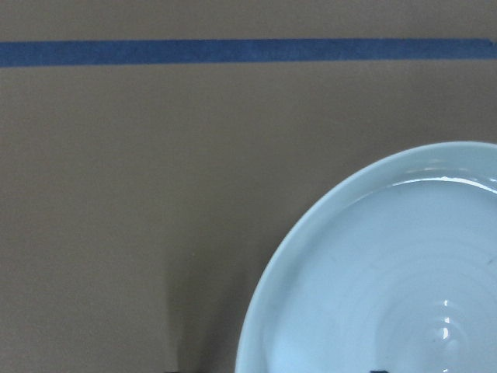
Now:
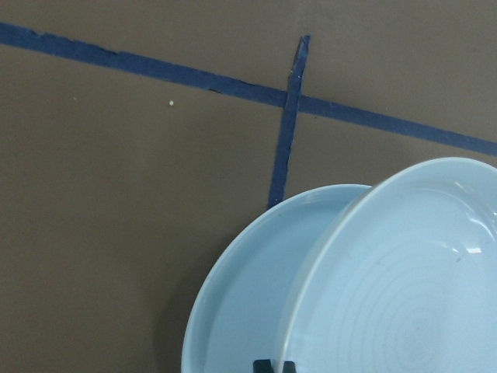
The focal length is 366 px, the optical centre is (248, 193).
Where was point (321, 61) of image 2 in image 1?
out of view
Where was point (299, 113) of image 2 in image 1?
out of view
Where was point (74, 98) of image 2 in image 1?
out of view
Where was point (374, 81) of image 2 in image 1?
out of view
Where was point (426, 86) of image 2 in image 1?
out of view
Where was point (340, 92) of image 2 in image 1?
out of view
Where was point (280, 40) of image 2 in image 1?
out of view
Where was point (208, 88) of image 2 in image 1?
out of view
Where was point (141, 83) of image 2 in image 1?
out of view
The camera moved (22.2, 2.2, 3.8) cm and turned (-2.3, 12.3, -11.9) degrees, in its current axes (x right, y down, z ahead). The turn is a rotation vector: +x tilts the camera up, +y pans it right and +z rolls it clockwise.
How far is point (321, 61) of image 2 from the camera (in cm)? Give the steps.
Match in image 1: out of view, so can't triangulate
Depth by eye ~ 22.0 cm
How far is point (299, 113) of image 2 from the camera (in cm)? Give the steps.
Match in image 1: out of view, so can't triangulate
Depth by eye ~ 21.7 cm
